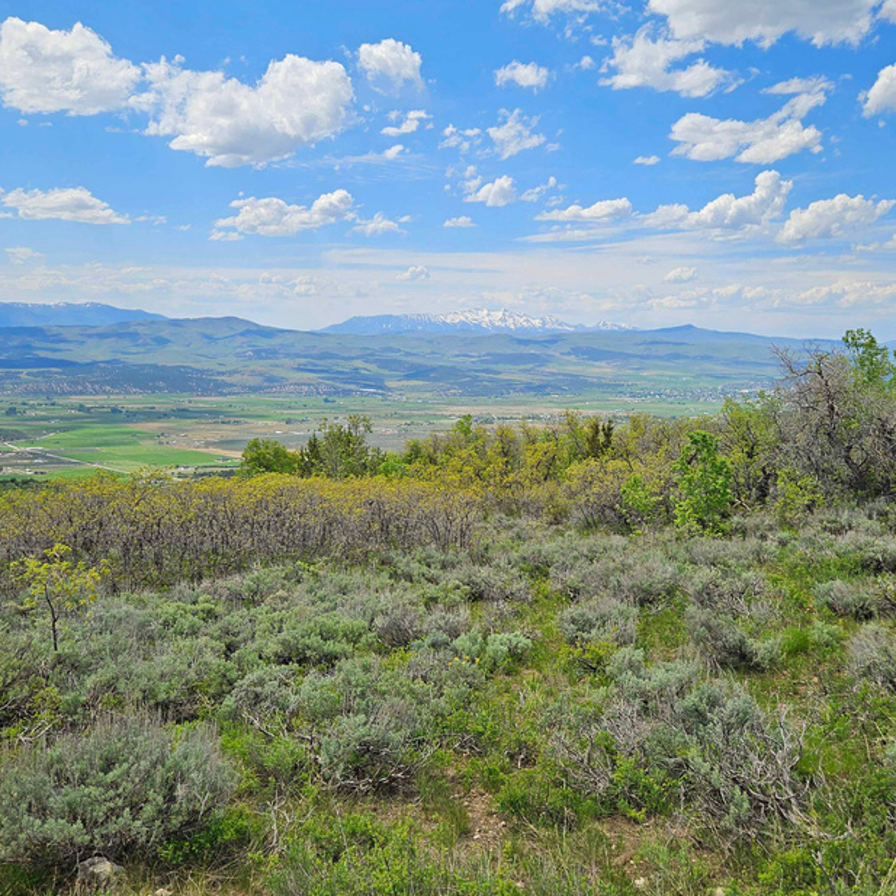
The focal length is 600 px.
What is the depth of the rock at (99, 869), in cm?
396.3
